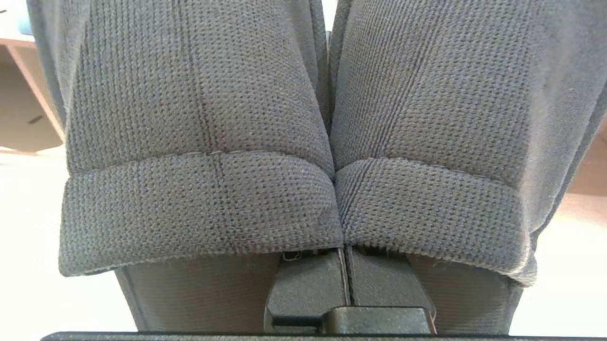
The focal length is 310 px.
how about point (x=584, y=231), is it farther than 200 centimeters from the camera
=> No
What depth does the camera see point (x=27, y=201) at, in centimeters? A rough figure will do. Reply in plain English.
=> From where the picture was taken, point (x=27, y=201) is about 88 centimeters away.
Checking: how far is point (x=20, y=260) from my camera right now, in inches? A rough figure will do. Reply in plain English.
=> In camera coordinates, point (x=20, y=260) has a depth of 30 inches.
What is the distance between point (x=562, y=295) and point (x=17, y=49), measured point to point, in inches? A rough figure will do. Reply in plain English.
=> The 3D distance between point (x=562, y=295) and point (x=17, y=49) comes to 58 inches.
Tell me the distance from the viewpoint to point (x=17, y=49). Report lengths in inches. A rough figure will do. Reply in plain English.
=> Seen from the camera, point (x=17, y=49) lies at a depth of 27 inches.
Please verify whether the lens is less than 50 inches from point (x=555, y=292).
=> Yes
